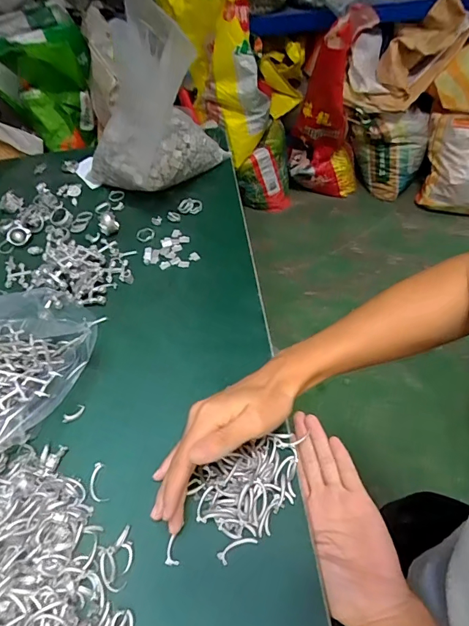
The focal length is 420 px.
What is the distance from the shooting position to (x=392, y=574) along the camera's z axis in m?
0.314

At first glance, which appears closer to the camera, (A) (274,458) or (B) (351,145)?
(A) (274,458)

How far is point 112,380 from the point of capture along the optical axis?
41.8 cm

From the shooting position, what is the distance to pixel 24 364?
1.267ft

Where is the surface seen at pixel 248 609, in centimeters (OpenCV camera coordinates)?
(1.0, 20.8, 29.9)

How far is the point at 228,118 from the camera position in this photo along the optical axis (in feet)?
4.596

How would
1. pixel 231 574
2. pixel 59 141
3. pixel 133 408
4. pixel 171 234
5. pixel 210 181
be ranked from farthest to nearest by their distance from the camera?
1. pixel 59 141
2. pixel 210 181
3. pixel 171 234
4. pixel 133 408
5. pixel 231 574

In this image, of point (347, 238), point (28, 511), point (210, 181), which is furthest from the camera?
point (347, 238)

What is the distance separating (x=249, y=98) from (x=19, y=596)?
139.0 cm

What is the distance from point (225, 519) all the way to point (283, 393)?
10.6 centimetres

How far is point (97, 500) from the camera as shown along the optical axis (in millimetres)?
351

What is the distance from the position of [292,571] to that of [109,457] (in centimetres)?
17.5

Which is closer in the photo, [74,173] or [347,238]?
[74,173]

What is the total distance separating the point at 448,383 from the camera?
1.024 meters

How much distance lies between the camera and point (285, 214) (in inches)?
63.71

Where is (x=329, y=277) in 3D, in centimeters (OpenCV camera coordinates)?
(33.0, -12.3, 144.3)

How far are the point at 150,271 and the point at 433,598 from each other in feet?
1.399

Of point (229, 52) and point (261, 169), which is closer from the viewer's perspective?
point (229, 52)

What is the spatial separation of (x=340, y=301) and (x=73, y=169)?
38.24 inches

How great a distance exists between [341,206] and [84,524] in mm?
1562

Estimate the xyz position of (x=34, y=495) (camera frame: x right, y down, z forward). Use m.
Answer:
(-0.162, 0.148, 0.350)

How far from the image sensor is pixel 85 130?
1.408 m

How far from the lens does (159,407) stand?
40.1cm
